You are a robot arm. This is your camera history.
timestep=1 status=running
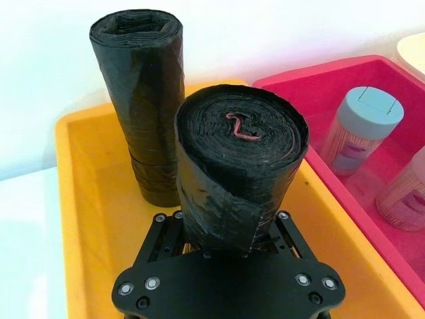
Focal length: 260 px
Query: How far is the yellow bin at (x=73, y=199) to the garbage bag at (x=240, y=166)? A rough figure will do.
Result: approx. 140 millimeters
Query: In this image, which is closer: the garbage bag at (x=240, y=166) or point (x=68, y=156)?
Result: the garbage bag at (x=240, y=166)
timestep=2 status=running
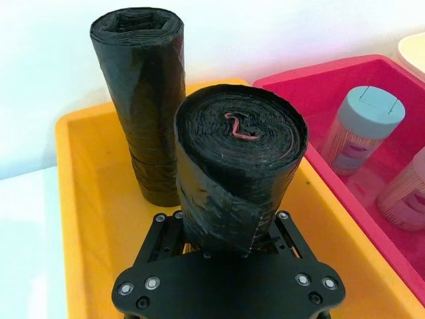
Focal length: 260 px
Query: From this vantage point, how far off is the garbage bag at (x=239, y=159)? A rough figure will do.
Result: approx. 87 millimeters
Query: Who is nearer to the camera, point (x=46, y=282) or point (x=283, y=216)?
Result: point (x=283, y=216)
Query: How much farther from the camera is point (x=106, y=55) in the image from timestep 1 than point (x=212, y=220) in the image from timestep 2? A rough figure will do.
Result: 26 millimeters
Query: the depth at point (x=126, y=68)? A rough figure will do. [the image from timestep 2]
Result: approx. 131 millimeters
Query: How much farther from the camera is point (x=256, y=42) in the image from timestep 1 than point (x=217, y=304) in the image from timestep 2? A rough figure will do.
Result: 177 millimeters
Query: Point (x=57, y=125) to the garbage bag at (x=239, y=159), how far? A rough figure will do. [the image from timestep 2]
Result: approx. 191 millimeters
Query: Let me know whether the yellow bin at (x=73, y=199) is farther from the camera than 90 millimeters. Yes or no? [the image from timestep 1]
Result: yes
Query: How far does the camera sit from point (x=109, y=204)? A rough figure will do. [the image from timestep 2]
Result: approx. 246 millimeters
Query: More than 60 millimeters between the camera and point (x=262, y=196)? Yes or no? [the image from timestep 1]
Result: yes
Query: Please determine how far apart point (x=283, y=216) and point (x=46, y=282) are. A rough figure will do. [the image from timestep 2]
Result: approx. 195 millimeters
